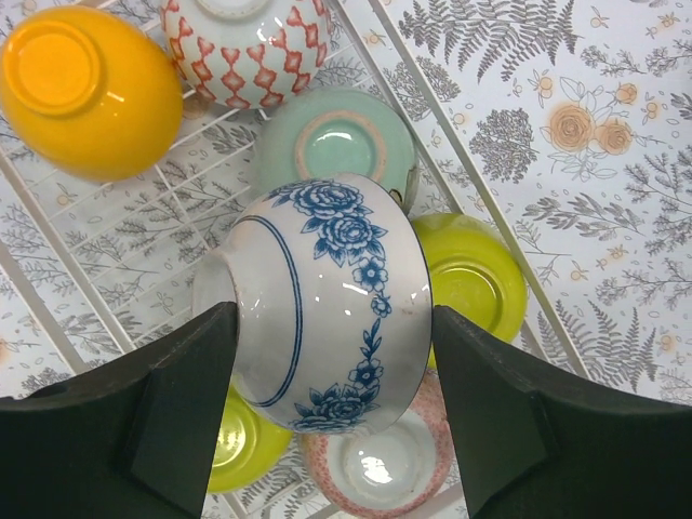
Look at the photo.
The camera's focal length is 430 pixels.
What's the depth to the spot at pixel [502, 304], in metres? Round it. about 0.26 metres
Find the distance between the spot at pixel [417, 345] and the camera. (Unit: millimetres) about 147 millimetres
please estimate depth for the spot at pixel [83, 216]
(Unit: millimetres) about 339 millimetres
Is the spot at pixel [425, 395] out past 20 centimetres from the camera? yes
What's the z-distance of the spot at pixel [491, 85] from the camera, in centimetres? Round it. about 35 centimetres
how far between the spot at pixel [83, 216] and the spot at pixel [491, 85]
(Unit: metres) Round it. about 0.35 metres
